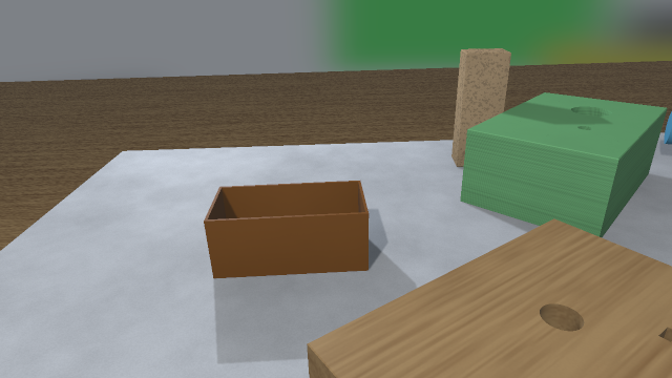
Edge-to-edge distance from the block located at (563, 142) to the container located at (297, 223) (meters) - 0.088 meters
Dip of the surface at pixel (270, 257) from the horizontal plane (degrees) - 90°
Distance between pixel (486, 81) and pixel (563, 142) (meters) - 0.104 meters
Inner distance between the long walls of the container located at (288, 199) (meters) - 0.042 meters
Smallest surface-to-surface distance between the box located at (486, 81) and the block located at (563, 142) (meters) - 0.009 meters
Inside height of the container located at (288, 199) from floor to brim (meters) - 0.036 meters
